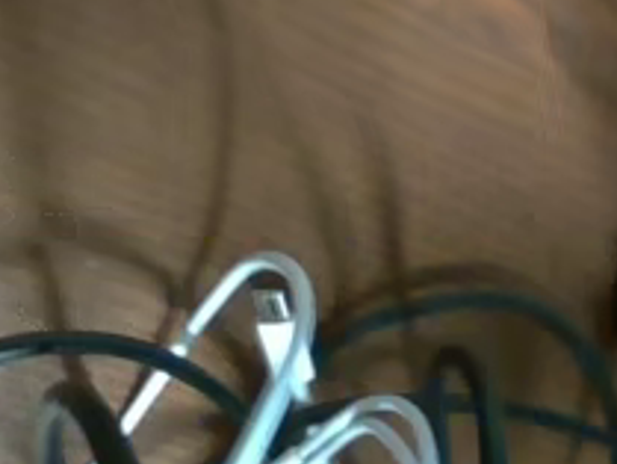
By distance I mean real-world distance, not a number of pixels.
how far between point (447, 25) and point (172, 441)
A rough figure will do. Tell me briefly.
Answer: Looks like 5 in.
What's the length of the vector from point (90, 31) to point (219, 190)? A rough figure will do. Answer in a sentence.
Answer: That's roughly 2 in.
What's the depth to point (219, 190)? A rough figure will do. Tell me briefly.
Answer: 9 in.
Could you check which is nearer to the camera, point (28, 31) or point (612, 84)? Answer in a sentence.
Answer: Point (28, 31) is in front.
